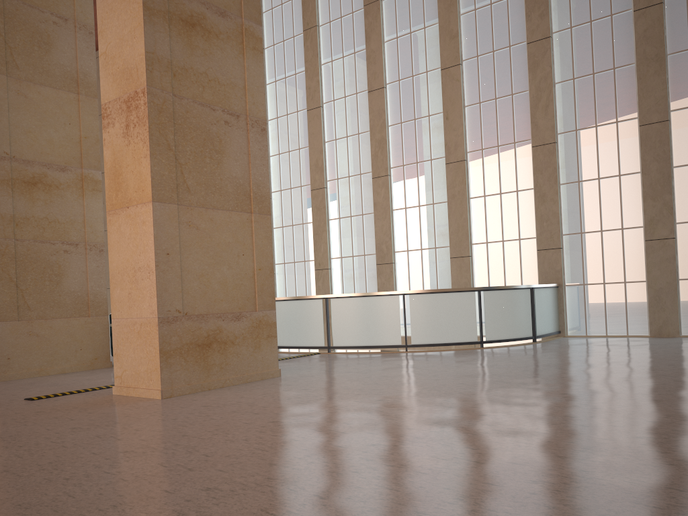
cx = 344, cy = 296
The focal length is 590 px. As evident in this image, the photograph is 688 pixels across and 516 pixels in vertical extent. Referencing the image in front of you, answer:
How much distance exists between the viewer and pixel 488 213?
21.3m

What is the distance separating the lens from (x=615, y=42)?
732 inches

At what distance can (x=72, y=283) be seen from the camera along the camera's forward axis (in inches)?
638

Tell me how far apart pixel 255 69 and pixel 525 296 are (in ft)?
33.2

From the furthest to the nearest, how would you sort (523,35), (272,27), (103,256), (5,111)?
(272,27), (523,35), (103,256), (5,111)

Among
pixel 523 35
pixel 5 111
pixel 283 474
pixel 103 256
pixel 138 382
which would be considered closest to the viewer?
pixel 283 474

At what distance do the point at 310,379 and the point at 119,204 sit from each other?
16.5 feet

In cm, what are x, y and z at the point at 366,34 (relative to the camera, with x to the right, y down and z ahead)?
(91, -1062, 2407)

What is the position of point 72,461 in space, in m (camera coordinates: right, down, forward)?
(-2.97, 1.79, 6.49)

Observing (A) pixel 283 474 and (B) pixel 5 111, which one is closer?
(A) pixel 283 474

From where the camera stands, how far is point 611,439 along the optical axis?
6.28 metres

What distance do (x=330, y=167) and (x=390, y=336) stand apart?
10.9 m

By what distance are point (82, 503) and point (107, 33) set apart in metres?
9.47

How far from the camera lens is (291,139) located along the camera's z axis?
26892 mm

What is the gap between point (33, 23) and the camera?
15.7 m

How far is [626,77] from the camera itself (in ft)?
60.4

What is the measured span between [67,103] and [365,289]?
12.9m

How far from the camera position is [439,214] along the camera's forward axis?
2249 centimetres

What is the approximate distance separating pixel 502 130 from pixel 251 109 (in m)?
11.3

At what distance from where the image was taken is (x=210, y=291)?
1159 centimetres

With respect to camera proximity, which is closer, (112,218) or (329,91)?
(112,218)

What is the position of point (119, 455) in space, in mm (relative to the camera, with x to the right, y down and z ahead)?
(-2516, 1771, 6655)

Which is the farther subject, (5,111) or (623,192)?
(623,192)
